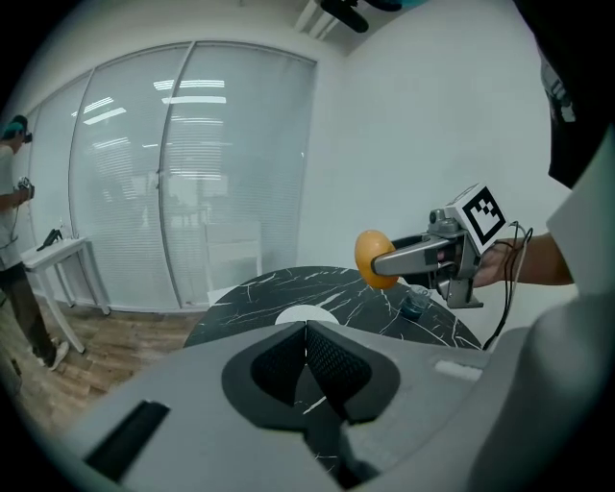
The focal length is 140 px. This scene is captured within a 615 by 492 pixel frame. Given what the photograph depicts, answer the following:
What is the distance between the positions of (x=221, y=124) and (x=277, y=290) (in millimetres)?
1161

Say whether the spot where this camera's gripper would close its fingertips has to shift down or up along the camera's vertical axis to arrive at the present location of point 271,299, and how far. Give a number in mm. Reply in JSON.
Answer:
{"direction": "down", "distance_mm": 104}

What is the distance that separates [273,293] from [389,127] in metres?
1.046

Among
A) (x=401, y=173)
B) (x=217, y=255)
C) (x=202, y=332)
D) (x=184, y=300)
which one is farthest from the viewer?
(x=184, y=300)

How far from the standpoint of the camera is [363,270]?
192 millimetres

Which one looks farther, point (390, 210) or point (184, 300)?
point (184, 300)

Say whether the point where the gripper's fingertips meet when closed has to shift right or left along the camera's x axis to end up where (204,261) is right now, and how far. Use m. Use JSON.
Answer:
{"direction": "left", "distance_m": 0.610}

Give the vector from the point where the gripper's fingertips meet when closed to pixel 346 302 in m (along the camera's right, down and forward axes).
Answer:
(0.116, 0.122, 0.323)

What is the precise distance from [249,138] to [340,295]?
3.786 feet

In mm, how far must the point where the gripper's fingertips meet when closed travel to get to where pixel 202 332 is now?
318

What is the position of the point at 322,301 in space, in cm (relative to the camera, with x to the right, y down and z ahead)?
(4.7, 16.8, 42.9)

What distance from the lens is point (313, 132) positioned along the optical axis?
988mm

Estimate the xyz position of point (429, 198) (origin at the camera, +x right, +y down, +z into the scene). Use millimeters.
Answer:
(547, -217, 522)

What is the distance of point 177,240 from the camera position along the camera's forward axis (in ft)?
2.907

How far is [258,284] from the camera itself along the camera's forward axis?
1.563 feet

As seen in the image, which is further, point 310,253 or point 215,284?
point 310,253

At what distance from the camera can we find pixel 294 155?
3.385 feet

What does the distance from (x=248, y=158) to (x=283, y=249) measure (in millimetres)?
789

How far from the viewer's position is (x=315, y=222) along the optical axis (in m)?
1.283

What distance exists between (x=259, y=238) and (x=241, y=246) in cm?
13.3

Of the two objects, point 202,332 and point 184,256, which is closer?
point 202,332

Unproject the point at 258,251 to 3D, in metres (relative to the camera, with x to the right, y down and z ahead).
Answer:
(-0.336, 0.032, 0.967)

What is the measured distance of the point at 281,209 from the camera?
3.749ft

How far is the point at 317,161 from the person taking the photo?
1090 millimetres

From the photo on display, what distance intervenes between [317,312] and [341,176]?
102.5 centimetres

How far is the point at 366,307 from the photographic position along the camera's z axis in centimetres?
41.6

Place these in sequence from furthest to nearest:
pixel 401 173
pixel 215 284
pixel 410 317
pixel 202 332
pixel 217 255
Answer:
pixel 215 284, pixel 217 255, pixel 401 173, pixel 410 317, pixel 202 332
